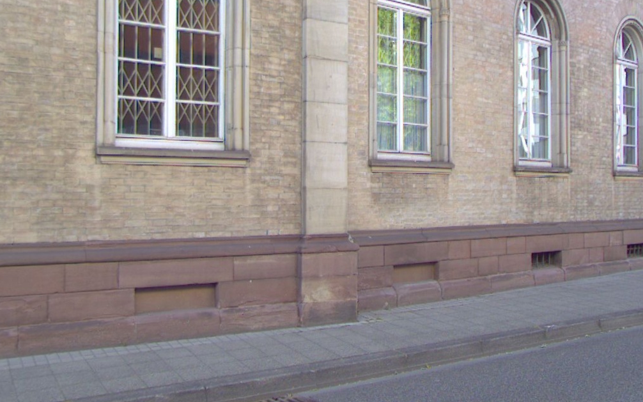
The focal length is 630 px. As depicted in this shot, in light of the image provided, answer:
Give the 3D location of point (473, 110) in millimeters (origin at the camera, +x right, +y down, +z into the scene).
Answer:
(2207, -1257, 9139)

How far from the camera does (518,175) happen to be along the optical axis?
9.85m

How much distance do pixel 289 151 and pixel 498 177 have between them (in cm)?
408

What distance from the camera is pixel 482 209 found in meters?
9.30

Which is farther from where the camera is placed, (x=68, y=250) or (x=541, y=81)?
(x=541, y=81)

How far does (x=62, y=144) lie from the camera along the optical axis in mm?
5736

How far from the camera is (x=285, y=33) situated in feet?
22.4

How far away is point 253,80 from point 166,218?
1.68 m

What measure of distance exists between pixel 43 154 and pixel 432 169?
502cm

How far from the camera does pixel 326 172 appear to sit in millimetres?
7006

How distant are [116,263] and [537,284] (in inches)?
249

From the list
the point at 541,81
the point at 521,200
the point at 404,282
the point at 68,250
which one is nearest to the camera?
the point at 68,250

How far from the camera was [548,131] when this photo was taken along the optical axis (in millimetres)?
10668

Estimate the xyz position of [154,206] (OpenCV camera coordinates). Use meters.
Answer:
(-1.64, 0.04, 6.16)

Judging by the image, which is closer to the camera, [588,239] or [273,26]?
[273,26]

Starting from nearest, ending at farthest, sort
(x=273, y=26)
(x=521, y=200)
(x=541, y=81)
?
(x=273, y=26)
(x=521, y=200)
(x=541, y=81)

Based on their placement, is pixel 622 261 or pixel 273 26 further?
pixel 622 261

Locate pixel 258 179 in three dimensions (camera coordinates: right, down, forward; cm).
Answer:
(-68, -22, 673)

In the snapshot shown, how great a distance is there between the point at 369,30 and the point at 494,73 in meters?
2.55

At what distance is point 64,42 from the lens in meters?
5.69

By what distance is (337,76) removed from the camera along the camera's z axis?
7068 mm

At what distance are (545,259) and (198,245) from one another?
6.38m

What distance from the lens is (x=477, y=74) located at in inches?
362
